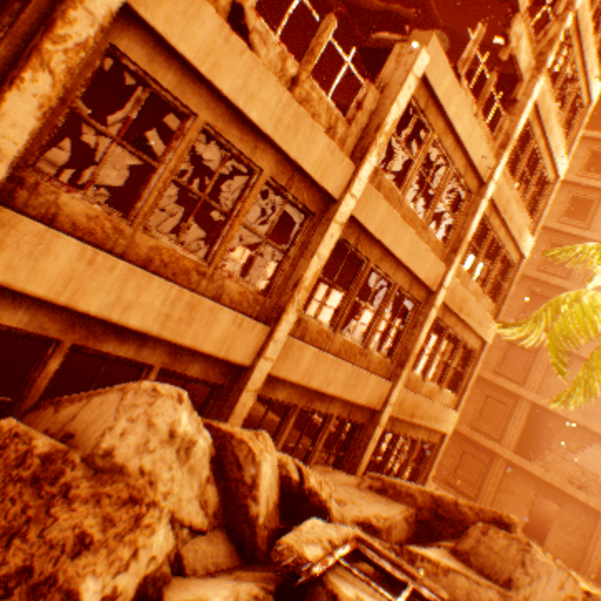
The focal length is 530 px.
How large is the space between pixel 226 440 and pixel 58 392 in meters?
5.57

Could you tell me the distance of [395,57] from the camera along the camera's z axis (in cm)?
893

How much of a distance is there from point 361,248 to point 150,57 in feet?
17.8

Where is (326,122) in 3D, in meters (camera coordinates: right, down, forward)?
(0.41, -2.81, 7.94)

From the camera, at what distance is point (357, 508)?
9.51m

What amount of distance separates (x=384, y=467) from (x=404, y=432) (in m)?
0.99

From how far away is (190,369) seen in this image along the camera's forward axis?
785 cm

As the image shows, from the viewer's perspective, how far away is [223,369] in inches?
329

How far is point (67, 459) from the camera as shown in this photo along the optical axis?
4.99 metres

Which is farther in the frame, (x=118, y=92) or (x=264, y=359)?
(x=118, y=92)

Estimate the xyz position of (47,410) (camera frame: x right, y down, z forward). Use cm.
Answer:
(-264, 109, 602)

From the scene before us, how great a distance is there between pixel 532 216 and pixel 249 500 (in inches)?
540

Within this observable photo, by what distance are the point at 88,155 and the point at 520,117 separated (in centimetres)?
1099

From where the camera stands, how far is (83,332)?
6.38 m

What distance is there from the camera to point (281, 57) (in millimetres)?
6787

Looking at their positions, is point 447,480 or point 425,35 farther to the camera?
point 447,480

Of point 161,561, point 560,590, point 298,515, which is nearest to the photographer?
point 161,561

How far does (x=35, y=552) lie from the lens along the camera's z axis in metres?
4.39

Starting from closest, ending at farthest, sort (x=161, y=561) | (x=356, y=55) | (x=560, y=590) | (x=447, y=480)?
(x=161, y=561), (x=560, y=590), (x=356, y=55), (x=447, y=480)

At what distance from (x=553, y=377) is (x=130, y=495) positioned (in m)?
27.3

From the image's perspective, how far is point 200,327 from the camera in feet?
24.6

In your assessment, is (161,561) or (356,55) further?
(356,55)

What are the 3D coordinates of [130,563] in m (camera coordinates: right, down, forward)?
(-1.31, 1.99, 4.64)
